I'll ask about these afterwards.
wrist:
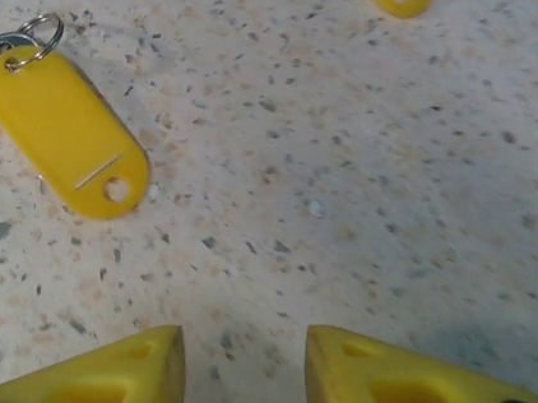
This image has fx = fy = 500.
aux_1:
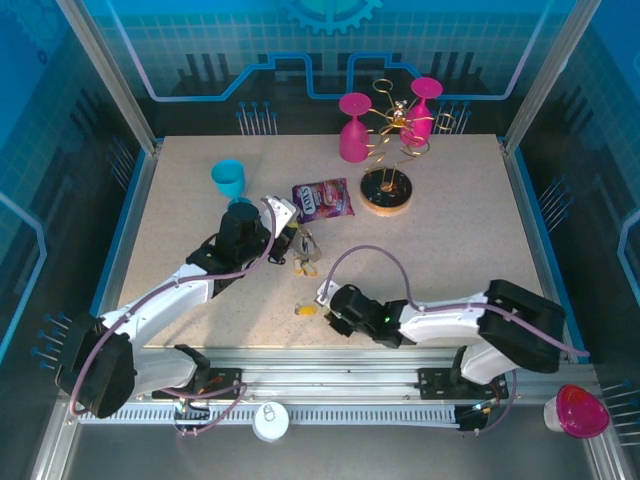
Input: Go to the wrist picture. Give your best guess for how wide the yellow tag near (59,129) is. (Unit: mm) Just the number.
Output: 22
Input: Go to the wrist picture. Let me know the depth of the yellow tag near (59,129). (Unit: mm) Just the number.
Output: 119
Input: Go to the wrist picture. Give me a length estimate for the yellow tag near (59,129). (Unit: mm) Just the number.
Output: 49
